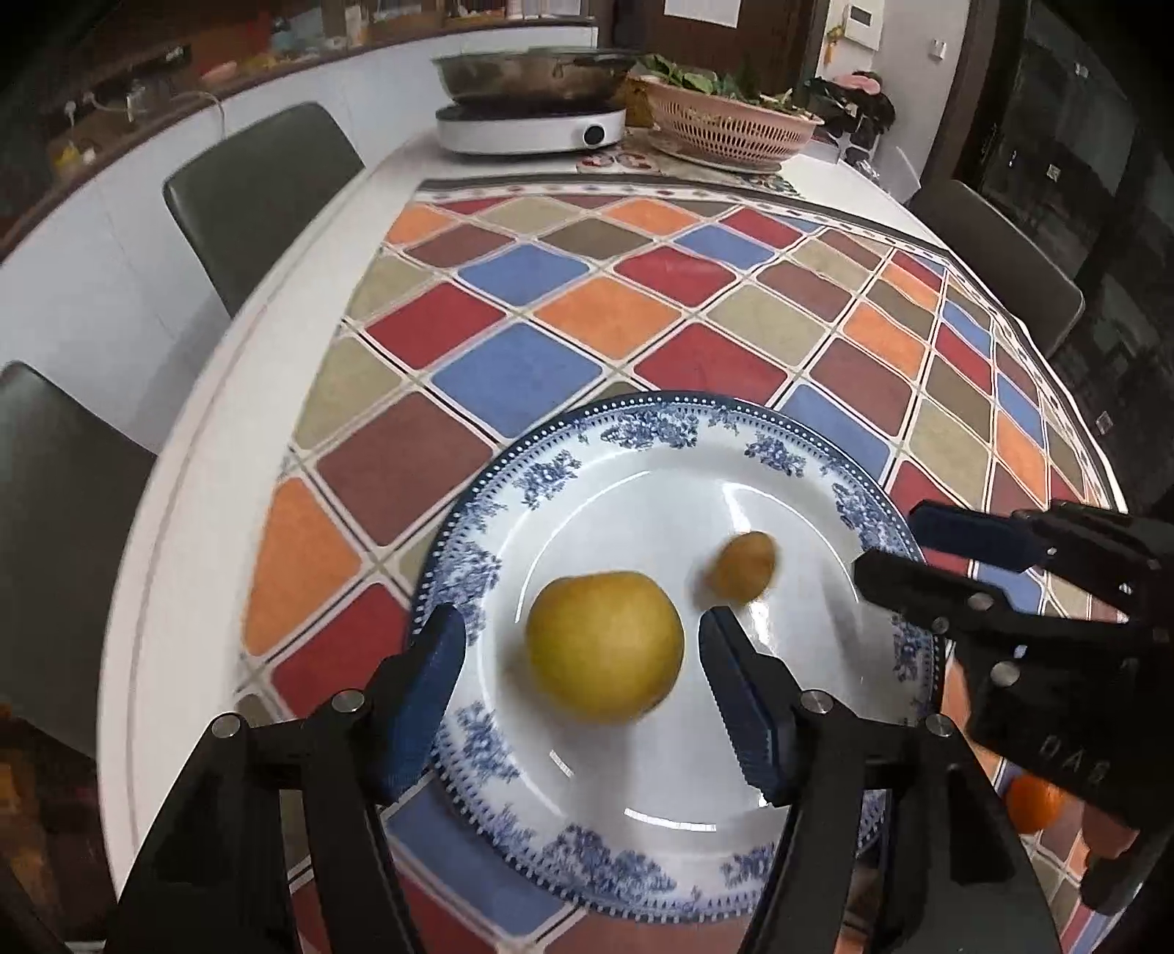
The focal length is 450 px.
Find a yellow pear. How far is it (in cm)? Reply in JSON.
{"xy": [605, 637], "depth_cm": 11.6}
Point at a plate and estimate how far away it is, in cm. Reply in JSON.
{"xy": [642, 820], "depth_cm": 12.2}
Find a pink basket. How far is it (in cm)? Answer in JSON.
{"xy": [723, 127], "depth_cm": 36.6}
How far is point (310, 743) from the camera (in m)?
0.062
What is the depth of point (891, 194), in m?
1.166
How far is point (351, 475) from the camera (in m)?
0.193
